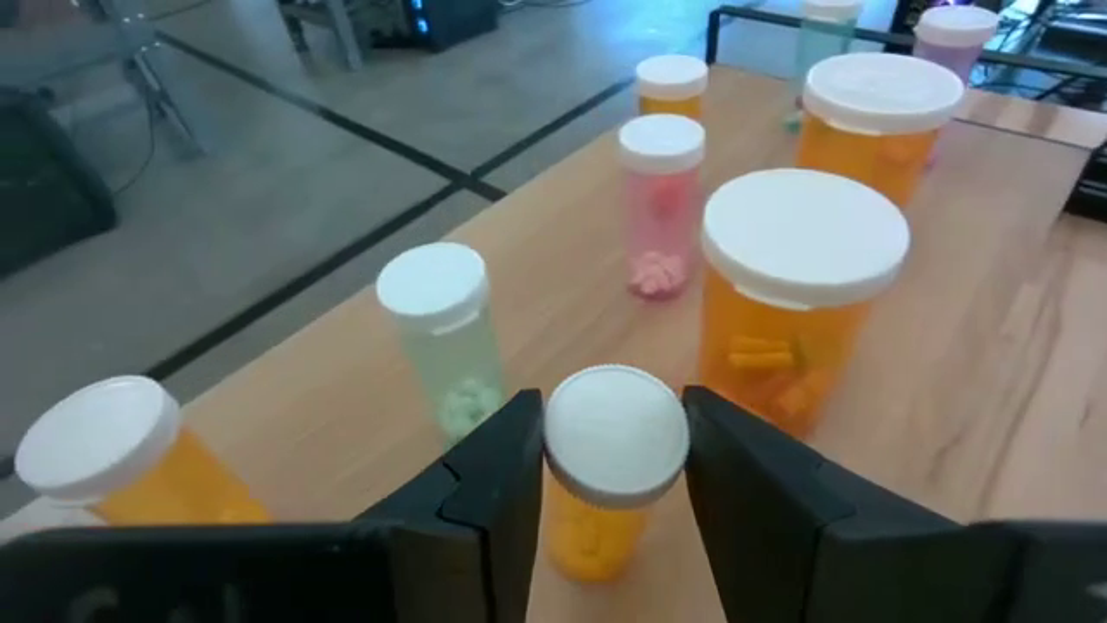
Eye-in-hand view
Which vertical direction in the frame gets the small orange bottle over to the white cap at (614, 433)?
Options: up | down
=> up
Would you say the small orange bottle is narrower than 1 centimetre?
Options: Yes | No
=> No
